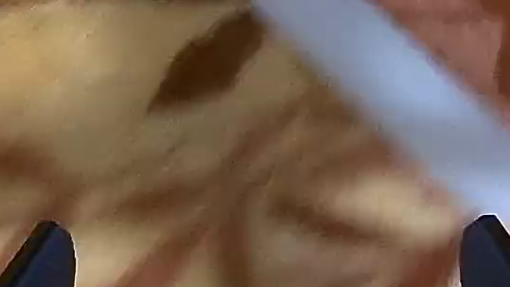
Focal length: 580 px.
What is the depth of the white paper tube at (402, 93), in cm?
18.2
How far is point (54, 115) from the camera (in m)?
0.166
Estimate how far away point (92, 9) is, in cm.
18.7
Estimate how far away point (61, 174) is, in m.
0.159
